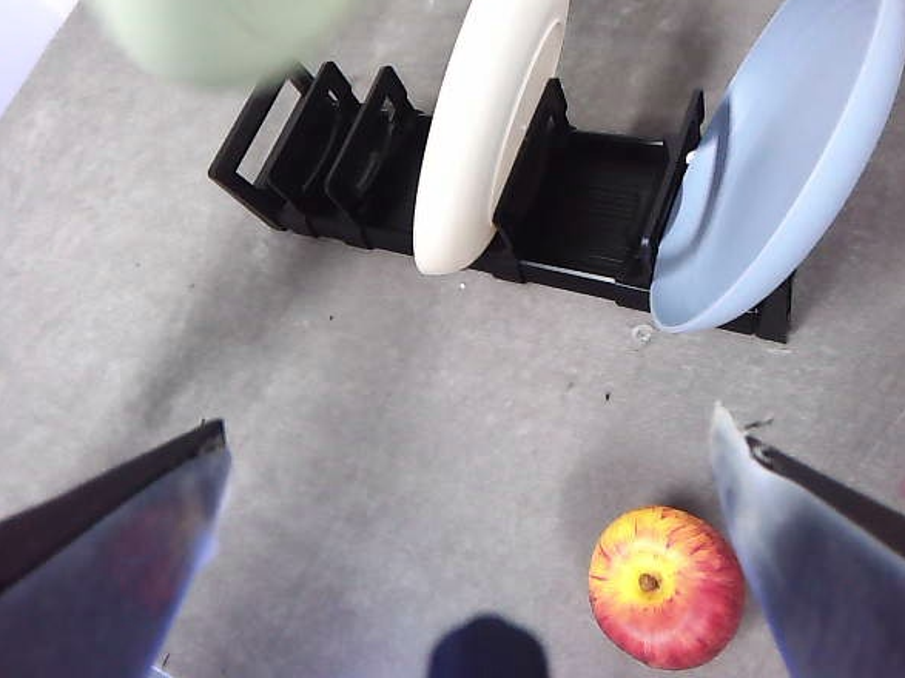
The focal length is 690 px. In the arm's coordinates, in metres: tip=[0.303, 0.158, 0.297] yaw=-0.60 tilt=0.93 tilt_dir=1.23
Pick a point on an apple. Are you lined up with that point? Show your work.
Apple: at (666, 578)
Spot straight below the gripper: (645, 607)
Gap right in the picture: about 0.036 m
Gap up in the picture: about -0.035 m (measured parallel to the ground, though from here the point appears above the landing spot)
Picture right, in the arm's axes = (cos(yaw), sin(yaw)) = (cos(-0.60), sin(-0.60)) = (0.825, -0.565)
Picture up, in the arm's axes = (-sin(yaw), cos(yaw)) = (0.565, 0.825)
Move = gap right * picture right + gap up * picture up = 0.036 * (0.825, -0.565) + (-0.035) * (0.565, 0.825) = (0.010, -0.049) m
New position = tip + move = (0.303, 0.158) + (0.010, -0.049) = (0.313, 0.109) m
Length of the move = sqrt(0.010^2 + (-0.049)^2) = 0.050 m
Lined up (within 0.02 m)? 0.050 >= 0.02, so no
